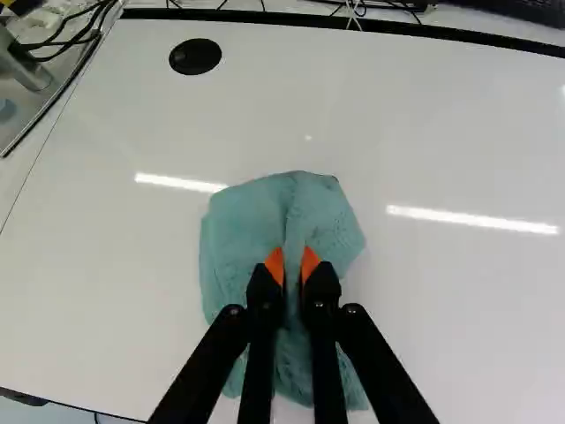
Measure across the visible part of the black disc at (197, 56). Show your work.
True size ≈ 8.8 cm
Endpoints: (169, 56), (221, 56)
Size in the image = 221 - 169 = 52 px
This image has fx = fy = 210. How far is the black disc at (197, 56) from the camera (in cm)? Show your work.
Distance from the camera = focal length * true size / size in the image = 210 * 8.8 / 52 = 35.5 cm
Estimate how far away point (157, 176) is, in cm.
27.3
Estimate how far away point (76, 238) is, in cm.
24.0
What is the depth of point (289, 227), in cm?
16.0
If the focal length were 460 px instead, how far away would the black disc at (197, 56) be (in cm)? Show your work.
Distance from the camera = focal length * true size / size in the image = 460 * 8.8 / 52 = 77.8 cm
